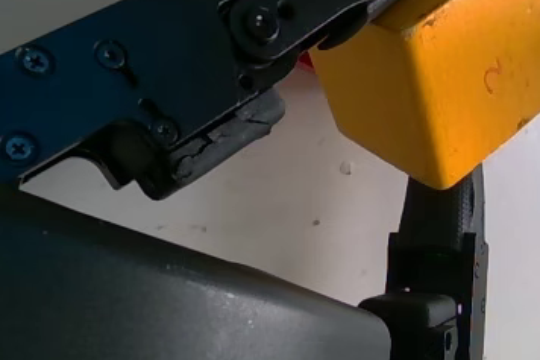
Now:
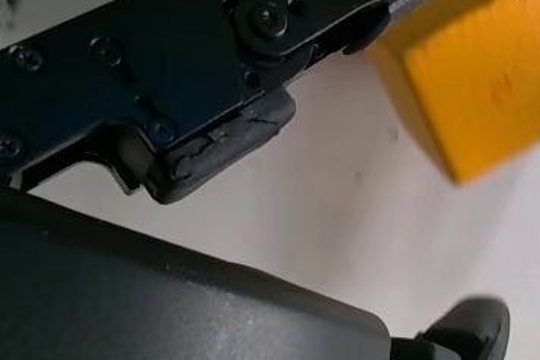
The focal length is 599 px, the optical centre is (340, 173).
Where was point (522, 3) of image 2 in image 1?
moved
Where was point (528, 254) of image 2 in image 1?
[507, 275]
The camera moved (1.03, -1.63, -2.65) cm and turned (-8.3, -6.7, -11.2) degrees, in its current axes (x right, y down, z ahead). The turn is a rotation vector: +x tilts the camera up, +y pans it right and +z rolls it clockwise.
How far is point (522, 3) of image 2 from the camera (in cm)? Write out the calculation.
In image 1: it moved, so can't triangulate
Depth ≈ 15.2 cm
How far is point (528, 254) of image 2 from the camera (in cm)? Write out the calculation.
In image 1: (507, 275)
Lens distortion: small
Without the rotation = (507, 275) rotated by (8.3, 6.7, 11.2) degrees = (566, 228)
Parallax in x = 566 − 528 = 38 px
Pixels from centre = 566 − 340 = 226 px
Depth = (focal length × move right − pixels from centre × move ahead) / parallax = (599 × 1.03 − 226 × (-2.65)) / 38 = (616.97 − (-598.9)) / 38 = 1215.87 / 38 = 32.0 cm
